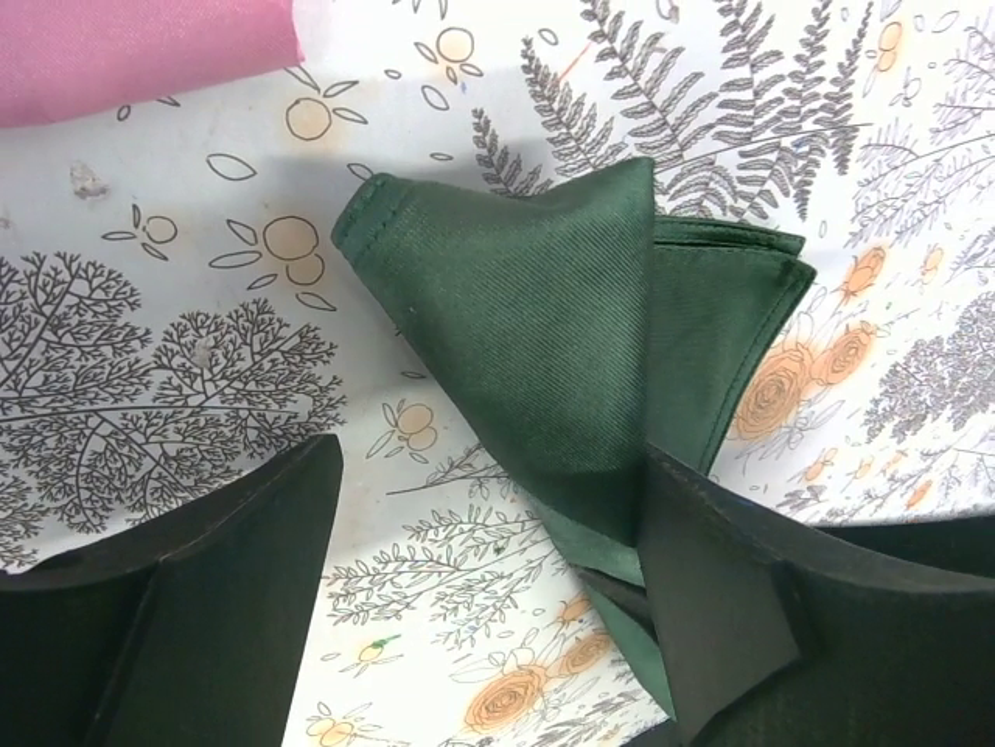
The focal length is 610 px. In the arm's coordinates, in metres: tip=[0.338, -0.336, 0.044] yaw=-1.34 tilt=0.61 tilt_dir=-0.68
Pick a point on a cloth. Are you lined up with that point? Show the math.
Cloth: at (585, 326)
Where the gripper would land, going straight down: (479, 452)
Error right in the image ≈ 0.017 m
Error up in the image ≈ 0.036 m
Image right, in the arm's axes = (cos(yaw), sin(yaw)) = (cos(-1.34), sin(-1.34)) = (0.229, -0.973)
Image up, in the arm's axes = (-sin(yaw), cos(yaw)) = (0.973, 0.229)
Move = error right * image right + error up * image up = 0.017 * (0.229, -0.973) + 0.036 * (0.973, 0.229) = (0.039, -0.008) m
New position = tip + move = (0.338, -0.336) + (0.039, -0.008) = (0.377, -0.344) m
Distance to move = sqrt(0.039^2 + (-0.008)^2) = 0.040 m
Lined up (within 0.02 m)? 0.040 >= 0.02, so no
